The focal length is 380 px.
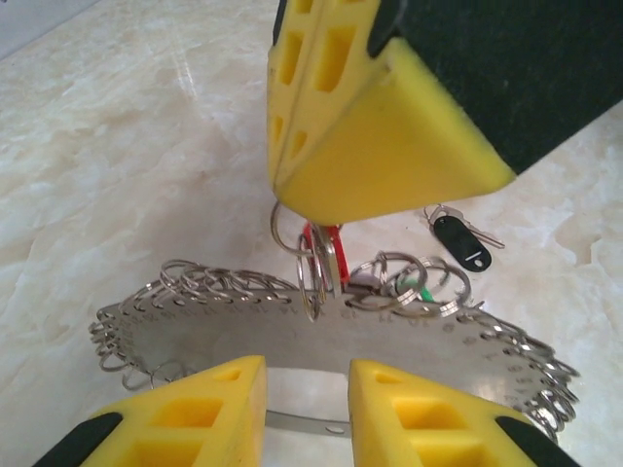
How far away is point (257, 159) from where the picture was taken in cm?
33.2

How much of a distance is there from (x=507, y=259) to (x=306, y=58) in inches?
9.42

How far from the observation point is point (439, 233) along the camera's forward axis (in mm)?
270

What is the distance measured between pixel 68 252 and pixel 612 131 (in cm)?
46.2

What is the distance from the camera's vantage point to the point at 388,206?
0.072m

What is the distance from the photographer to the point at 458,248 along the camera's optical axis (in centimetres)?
26.1

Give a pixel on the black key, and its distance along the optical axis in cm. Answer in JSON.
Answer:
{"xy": [460, 243], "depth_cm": 26.3}

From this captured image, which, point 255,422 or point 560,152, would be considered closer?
point 255,422

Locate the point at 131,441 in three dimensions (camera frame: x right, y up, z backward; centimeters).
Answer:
(-2.6, -3.1, -5.8)

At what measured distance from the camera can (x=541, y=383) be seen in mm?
113

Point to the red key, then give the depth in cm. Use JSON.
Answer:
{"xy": [324, 248], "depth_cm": 9.3}

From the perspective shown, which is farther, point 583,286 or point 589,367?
point 583,286

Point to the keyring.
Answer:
(310, 277)

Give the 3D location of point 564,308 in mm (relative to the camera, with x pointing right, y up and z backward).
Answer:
(161, -45, -235)

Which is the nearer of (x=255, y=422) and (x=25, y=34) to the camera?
(x=255, y=422)

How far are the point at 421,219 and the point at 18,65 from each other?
1.637 feet

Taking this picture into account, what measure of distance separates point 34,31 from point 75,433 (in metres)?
0.636

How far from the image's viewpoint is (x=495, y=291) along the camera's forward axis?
0.803 feet

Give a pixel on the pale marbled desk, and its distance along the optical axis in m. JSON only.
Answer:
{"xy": [117, 146], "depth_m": 0.351}

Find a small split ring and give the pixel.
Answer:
(280, 232)

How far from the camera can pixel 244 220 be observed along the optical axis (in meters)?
0.290

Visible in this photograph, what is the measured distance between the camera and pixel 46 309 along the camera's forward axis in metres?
0.249
